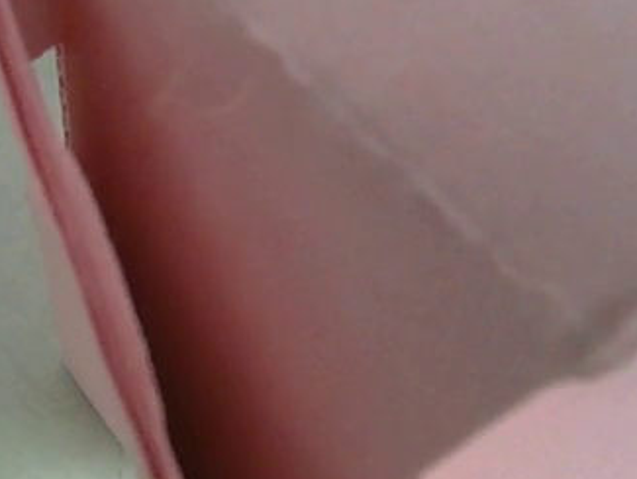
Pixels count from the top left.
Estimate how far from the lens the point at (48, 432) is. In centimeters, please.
approximately 12.3 centimeters
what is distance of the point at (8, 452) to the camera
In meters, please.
approximately 0.120 meters
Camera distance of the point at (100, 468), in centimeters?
approximately 12.7 centimeters
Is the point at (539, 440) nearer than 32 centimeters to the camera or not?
yep
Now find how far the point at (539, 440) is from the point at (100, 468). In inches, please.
approximately 3.6 inches
